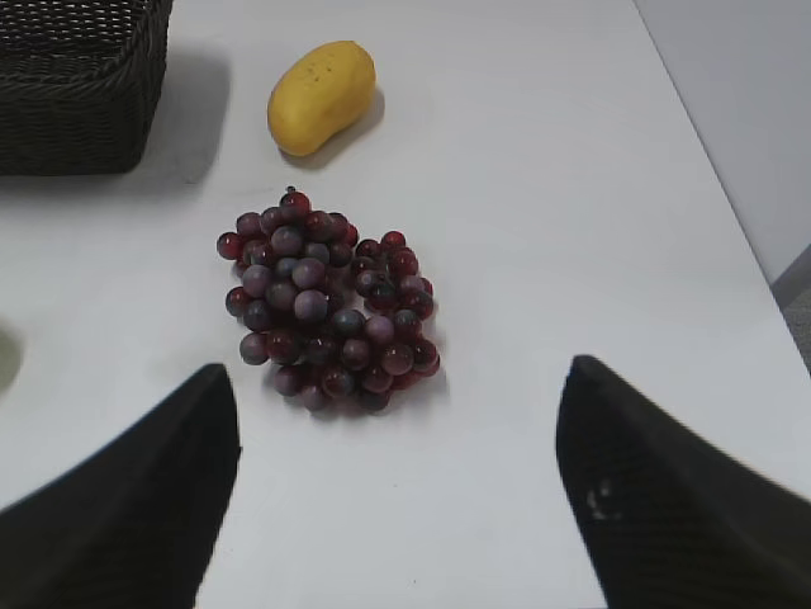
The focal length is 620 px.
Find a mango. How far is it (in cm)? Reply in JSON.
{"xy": [322, 97], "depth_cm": 45.1}
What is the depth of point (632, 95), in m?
0.538
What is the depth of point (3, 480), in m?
0.334
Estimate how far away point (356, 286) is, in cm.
38.8
